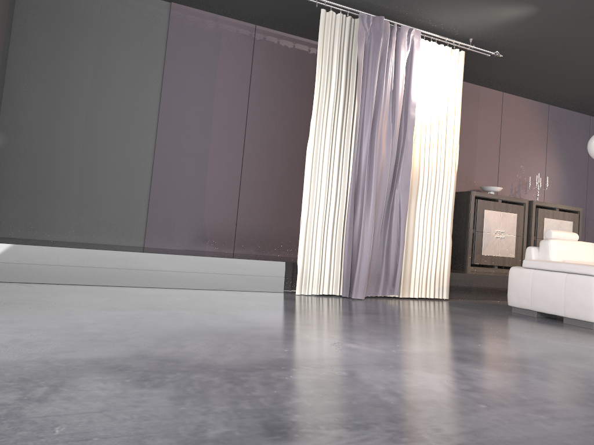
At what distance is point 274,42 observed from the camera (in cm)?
617

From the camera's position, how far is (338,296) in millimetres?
5073

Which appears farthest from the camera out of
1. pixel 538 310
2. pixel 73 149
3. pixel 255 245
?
pixel 255 245

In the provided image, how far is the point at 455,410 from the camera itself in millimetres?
1798

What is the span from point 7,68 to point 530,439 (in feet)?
17.3

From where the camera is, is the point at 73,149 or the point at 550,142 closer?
the point at 73,149

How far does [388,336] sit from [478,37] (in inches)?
162

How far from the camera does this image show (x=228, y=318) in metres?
3.27

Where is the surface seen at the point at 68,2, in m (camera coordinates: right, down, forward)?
(-2.32, -1.98, 5.23)

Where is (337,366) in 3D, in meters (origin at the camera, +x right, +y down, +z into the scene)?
(0.18, 0.75, 2.28)

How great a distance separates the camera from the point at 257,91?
606 centimetres

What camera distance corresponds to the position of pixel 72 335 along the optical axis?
241 centimetres

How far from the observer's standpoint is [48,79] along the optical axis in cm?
512

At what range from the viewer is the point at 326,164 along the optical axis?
16.7 ft

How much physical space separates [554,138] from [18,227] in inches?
300

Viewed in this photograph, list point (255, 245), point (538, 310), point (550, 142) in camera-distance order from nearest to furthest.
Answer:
point (538, 310) < point (255, 245) < point (550, 142)

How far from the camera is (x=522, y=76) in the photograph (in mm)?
7020

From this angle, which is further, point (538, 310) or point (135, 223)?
point (135, 223)

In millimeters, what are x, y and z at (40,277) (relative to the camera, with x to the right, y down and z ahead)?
(-2055, 648, 4123)

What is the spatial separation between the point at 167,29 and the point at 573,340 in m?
4.86

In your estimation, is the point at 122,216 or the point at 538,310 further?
the point at 122,216

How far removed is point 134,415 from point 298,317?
214 cm

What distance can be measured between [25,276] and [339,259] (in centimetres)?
277
